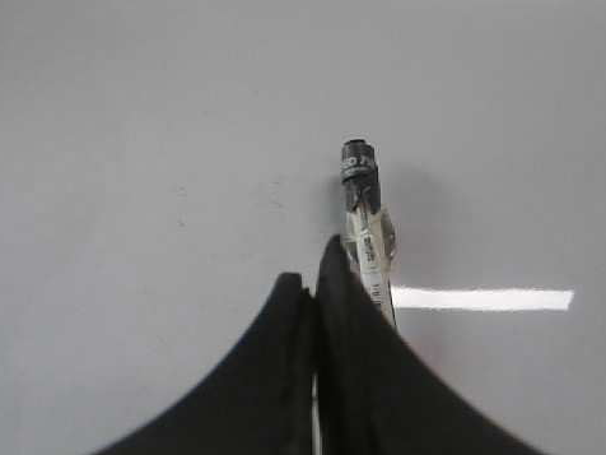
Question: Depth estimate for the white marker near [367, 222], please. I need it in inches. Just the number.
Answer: 13.6

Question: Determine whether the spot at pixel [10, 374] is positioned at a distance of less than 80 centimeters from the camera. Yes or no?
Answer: Yes.

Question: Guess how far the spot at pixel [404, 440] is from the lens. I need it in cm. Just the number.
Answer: 6.6

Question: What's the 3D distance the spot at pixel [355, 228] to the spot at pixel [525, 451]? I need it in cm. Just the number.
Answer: 28.5

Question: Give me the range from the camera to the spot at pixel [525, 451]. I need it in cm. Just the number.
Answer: 6.5

